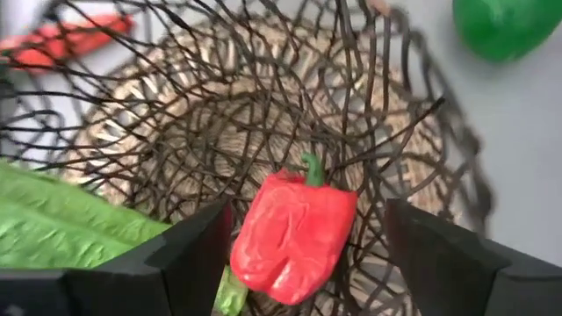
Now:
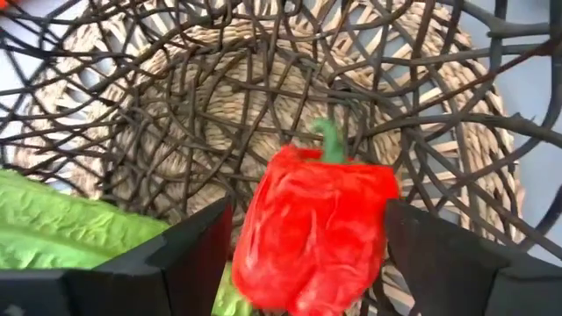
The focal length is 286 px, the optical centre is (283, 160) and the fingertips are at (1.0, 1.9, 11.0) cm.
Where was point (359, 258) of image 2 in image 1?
[320, 254]
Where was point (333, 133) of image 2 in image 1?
[314, 165]
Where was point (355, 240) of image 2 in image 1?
[317, 240]
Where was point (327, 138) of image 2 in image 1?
[310, 168]
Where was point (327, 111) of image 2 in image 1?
[310, 147]
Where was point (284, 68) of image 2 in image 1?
[277, 113]
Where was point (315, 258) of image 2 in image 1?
[289, 251]
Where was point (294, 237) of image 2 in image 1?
[275, 237]
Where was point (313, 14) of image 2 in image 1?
[298, 77]
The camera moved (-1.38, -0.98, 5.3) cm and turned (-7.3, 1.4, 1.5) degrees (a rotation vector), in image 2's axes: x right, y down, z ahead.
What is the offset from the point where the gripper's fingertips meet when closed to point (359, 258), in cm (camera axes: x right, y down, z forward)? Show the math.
Same point in image 1: (320, 254)
Lens distortion: small
Without the rotation = (320, 254) rotated by (7.3, -1.4, -1.5) degrees = (314, 214)
Parallax in x = 314 − 359 = -45 px
Pixels from centre = 314 − 283 = 31 px
Depth = (focal length × move right − pixels from centre × move ahead) ÷ parallax = (286 × (-1.38) − 31 × 5.3) ÷ (-45) = (-394.68 − 164.3) ÷ (-45) = -558.98 ÷ (-45) = 12.4 cm
Right of the camera = (x − centre x) × depth ÷ focal length = (359 − 283) × 12.4 ÷ 286 = 3.3 cm
Down from the camera = (y − centre y) × depth ÷ focal length = (258 − 160) × 12.4 ÷ 286 = 4.2 cm
From the fingertips = (right, down, depth) − fingertips = (3.3, 4.2, 12.4) − (1.0, 1.9, 11.0) = (2.3, 2.3, 1.4) cm
Would closing now pinch that exact spot? no
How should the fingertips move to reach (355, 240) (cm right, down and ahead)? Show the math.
Same point in image 1: (317, 240)
Lens distortion: small
Without the rotation = (317, 240) rotated by (7.3, -1.4, -1.5) degrees = (311, 201)
Parallax in x = 311 − 355 = -44 px
Pixels from centre = 311 − 283 = 28 px
Depth = (focal length × move right − pixels from centre × move ahead) ÷ parallax = (286 × (-1.38) − 28 × 5.3) ÷ (-44) = (-394.68 − 148.4) ÷ (-44) = -543.08 ÷ (-44) = 12.3 cm
Right of the camera = (x − centre x) × depth ÷ focal length = (355 − 283) × 12.3 ÷ 286 = 3.1 cm
Down from the camera = (y − centre y) × depth ÷ focal length = (240 − 160) × 12.3 ÷ 286 = 3.4 cm
From the fingertips = (right, down, depth) − fingertips = (3.1, 3.4, 12.3) − (1.0, 1.9, 11.0) = (2.1, 1.5, 1.3) cm
Would closing now pinch that exact spot? no
